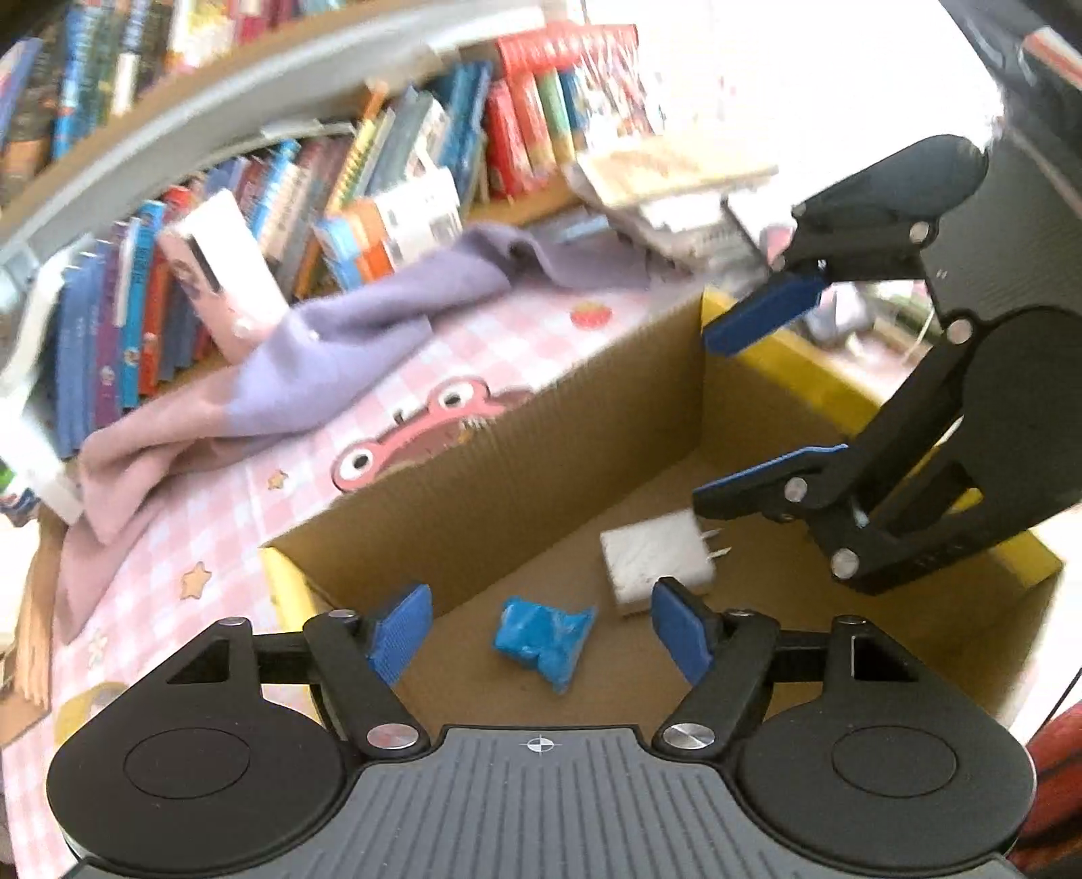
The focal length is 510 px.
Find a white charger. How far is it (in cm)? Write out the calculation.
Position in the image: (659, 548)
Edges: (609, 575), (709, 547)
Size in the image = √((709 − 609)² + (575 − 547)²) = 104 px
Real size ≈ 5.4 cm
Distance from the camera = focal length × real size / size in the image = 510 × 5.4 / 104 = 26.5 cm
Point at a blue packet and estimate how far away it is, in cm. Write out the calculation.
Position in the image: (546, 639)
Edges: (501, 621), (580, 653)
Size in the image = √((580 − 501)² + (653 − 621)²) = 85 px
Real size ≈ 4.2 cm
Distance from the camera = focal length × real size / size in the image = 510 × 4.2 / 85 = 25.2 cm
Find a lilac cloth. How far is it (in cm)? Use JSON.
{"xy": [332, 346], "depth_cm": 39.4}
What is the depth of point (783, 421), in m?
0.231
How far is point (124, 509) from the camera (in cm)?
33.5
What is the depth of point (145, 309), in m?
0.393
